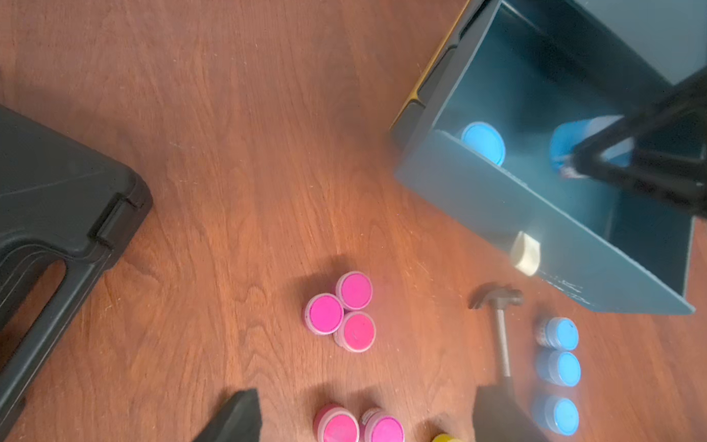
<question>Does pixel (275, 226) appear closer to the camera than pixel (550, 247) in this picture? (yes/no)</question>
<answer>no</answer>
<question>farther from camera: pixel (608, 369) or pixel (79, 100)?</question>
<answer>pixel (608, 369)</answer>
<question>Which is the closer of the two, pixel (184, 412) or pixel (565, 318)?</question>
<answer>pixel (184, 412)</answer>
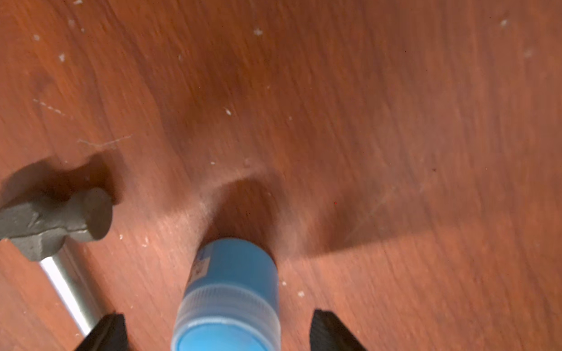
<question>Does pixel (387, 278) appear closer to the camera than the hammer seen at (45, 226) in this picture? (yes/no)</question>
<answer>no</answer>
<question>farther from camera: pixel (455, 302) or pixel (172, 189)?</question>
<answer>pixel (455, 302)</answer>
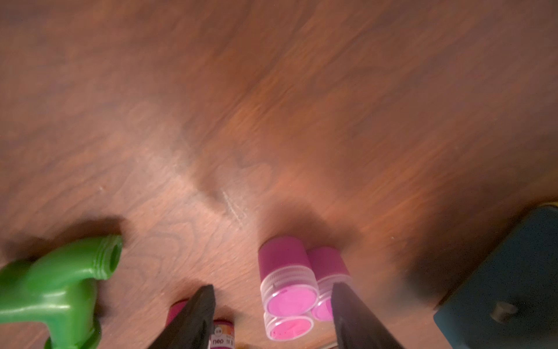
<question>Does pixel (256, 166) appear closer to the camera than pixel (450, 221) in this picture? (yes/no)</question>
<answer>yes</answer>
<question>farther from camera: pixel (414, 194) or the pink paint cans seen at (286, 278)?</question>
<answer>pixel (414, 194)</answer>
